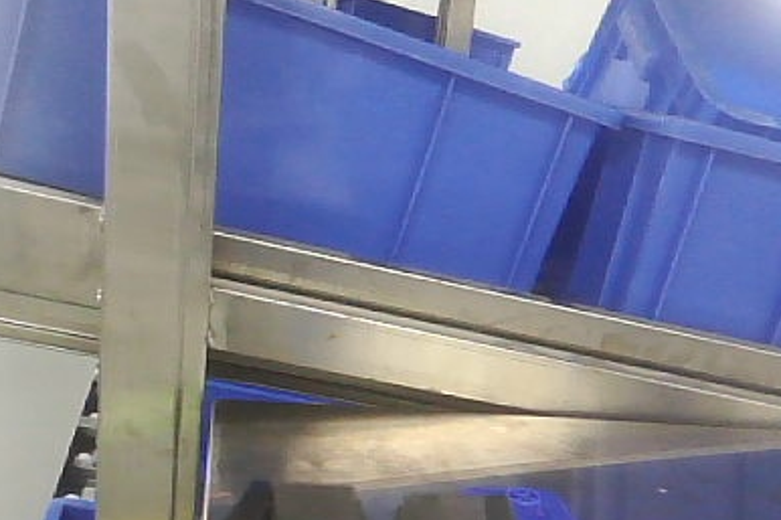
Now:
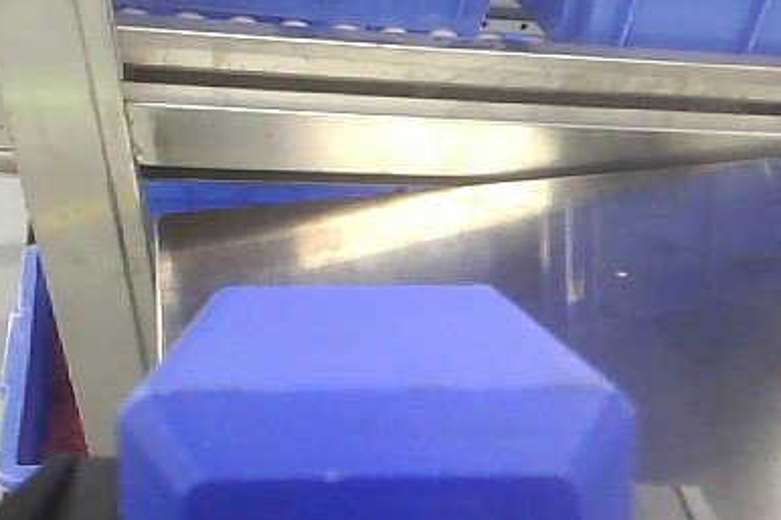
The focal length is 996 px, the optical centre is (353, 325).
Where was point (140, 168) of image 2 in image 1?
[210, 353]
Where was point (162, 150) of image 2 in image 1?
[233, 338]
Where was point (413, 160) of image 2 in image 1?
[461, 383]
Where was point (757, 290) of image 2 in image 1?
out of view
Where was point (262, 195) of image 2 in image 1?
[315, 399]
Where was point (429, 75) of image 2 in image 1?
[481, 316]
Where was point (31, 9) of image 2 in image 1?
[150, 187]
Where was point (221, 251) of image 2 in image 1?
[274, 429]
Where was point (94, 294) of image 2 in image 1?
[140, 469]
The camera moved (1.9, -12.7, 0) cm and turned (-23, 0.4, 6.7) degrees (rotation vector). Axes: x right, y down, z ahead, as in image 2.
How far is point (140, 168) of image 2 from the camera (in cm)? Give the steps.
In image 1: (210, 353)
Lens distortion: small
Corrected for the turn = (210, 353) rotated by (23, -0.4, -6.7) degrees = (172, -45)
Parallax in y = -45 − 168 = -213 px
Pixels from centre = -45 − 325 = -370 px
Depth = (focal length × move down − pixels from centre × move ahead) ÷ parallax = (996 × (-12.7) − (-370) × 0) ÷ (-213) = (-12649.2 − 0) ÷ (-213) = -12649.2 ÷ (-213) = 59.4 cm
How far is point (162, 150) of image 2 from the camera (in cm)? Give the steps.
In image 1: (233, 338)
Lens distortion: small
Corrected for the turn = (233, 338) rotated by (23, -0.4, -6.7) degrees = (194, -65)
Parallax in y = -65 − 150 = -215 px
Pixels from centre = -65 − 325 = -390 px
Depth = (focal length × move down − pixels from centre × move ahead) ÷ parallax = (996 × (-12.7) − (-390) × 0) ÷ (-215) = (-12649.2 − 0) ÷ (-215) = -12649.2 ÷ (-215) = 58.8 cm
